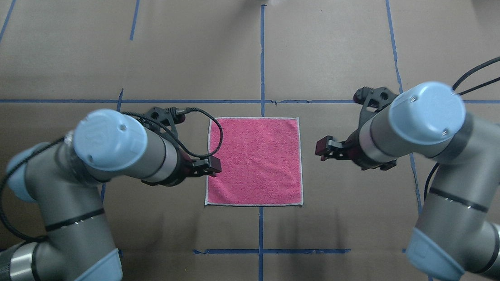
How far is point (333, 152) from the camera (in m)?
0.628
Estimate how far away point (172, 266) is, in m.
0.741
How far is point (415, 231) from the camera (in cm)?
44.4
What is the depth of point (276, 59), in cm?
94.6
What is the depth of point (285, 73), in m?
0.934
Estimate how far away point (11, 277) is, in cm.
40.8
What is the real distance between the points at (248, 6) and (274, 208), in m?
0.647
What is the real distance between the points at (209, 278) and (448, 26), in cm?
100.8
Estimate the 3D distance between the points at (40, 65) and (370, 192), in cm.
100.4
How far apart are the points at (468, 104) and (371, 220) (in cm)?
44.6
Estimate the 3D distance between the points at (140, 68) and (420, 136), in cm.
81.3
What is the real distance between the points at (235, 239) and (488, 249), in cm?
52.0
